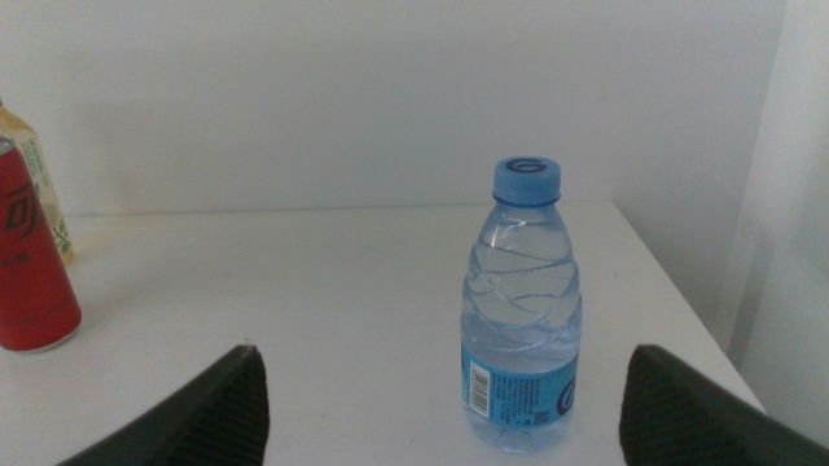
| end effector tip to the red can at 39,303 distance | 0.410m. |
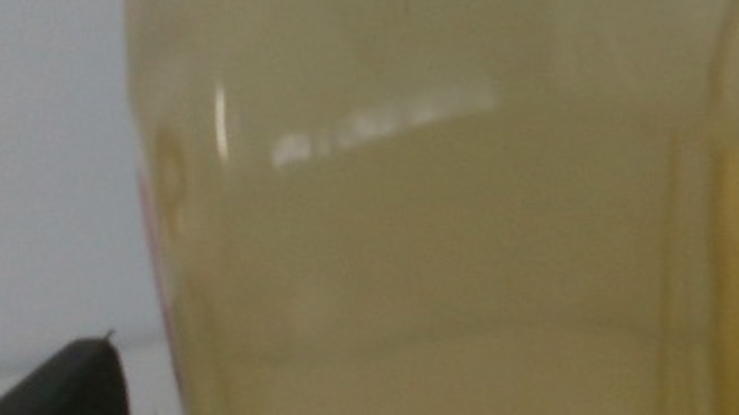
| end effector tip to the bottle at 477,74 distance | 0.169m. |
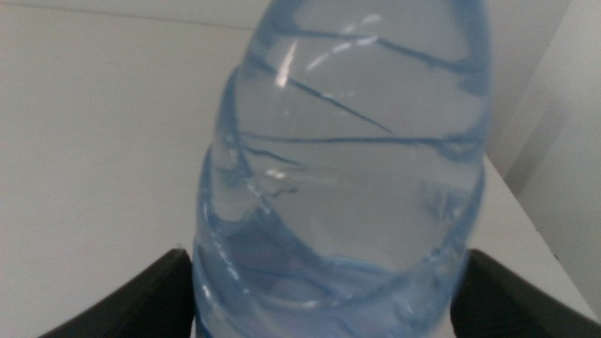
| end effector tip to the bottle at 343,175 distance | 0.131m. |
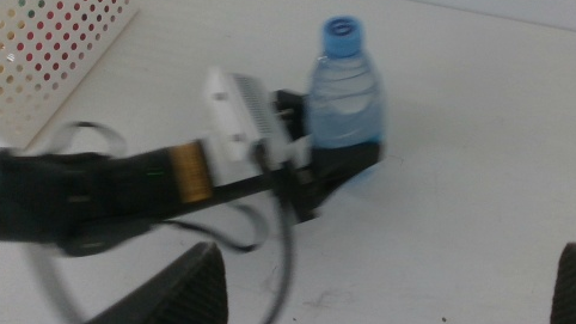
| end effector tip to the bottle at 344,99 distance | 0.280m. |
